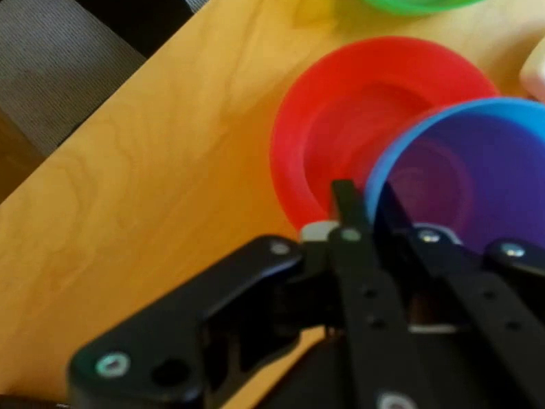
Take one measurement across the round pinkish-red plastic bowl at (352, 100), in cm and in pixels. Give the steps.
Actual size ≈ 10.7 cm
Edges: (272, 177), (447, 49)
Size in pixels = sqrt((447 - 272)^2 + (177 - 49)^2) = 217 px
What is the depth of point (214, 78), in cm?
30.8
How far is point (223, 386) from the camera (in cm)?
10.2
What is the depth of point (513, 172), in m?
0.190
